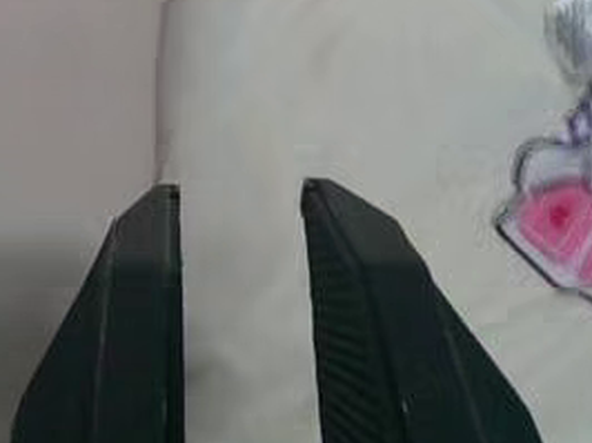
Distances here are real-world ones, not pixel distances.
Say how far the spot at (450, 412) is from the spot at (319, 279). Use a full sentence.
The real-world distance between the spot at (450, 412) and the spot at (319, 279) is approximately 0.032 metres.
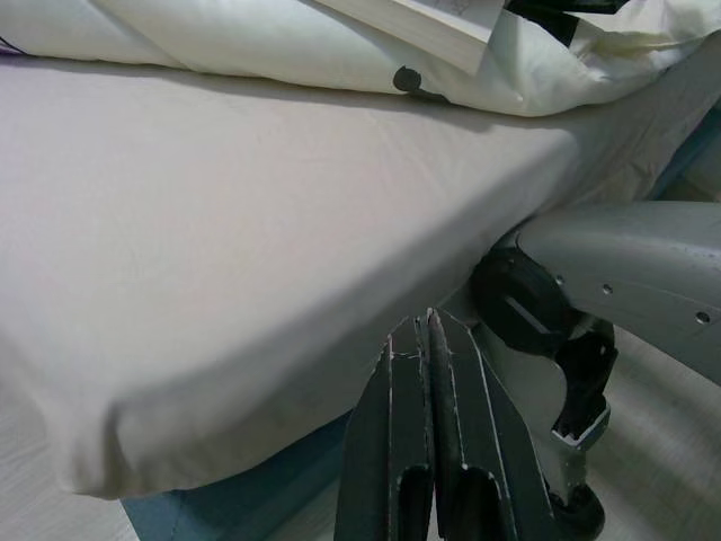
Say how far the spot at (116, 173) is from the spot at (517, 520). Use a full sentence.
The real-world distance between the spot at (116, 173) and the spot at (517, 520) is approximately 0.251 metres.
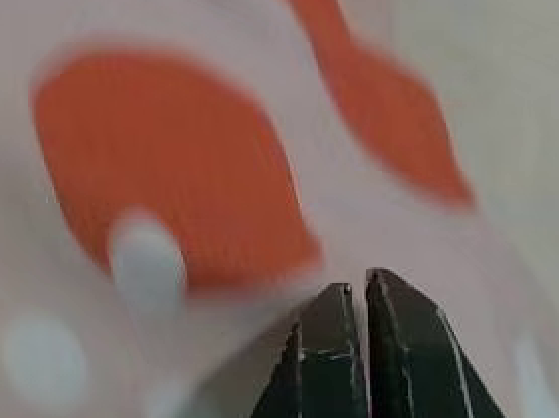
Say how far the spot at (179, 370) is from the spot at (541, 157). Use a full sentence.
The real-world distance between the spot at (179, 370) and the spot at (541, 157) is approximately 0.242 metres.
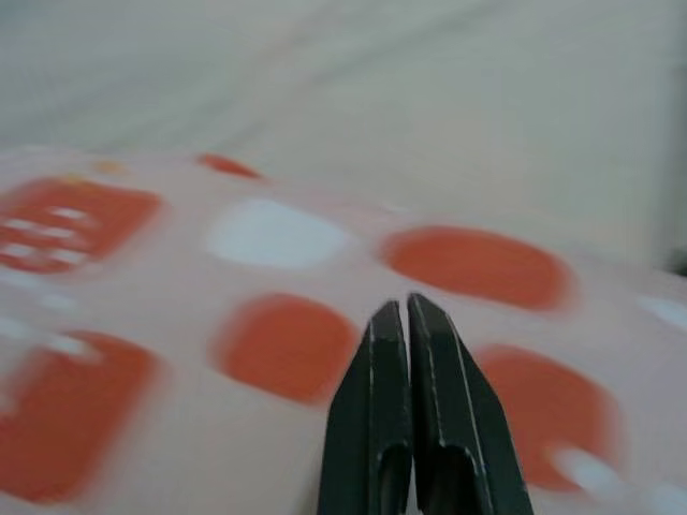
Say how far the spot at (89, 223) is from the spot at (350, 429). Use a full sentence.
The real-world distance between the spot at (89, 223) and the spot at (350, 429) is approximately 0.139 metres.
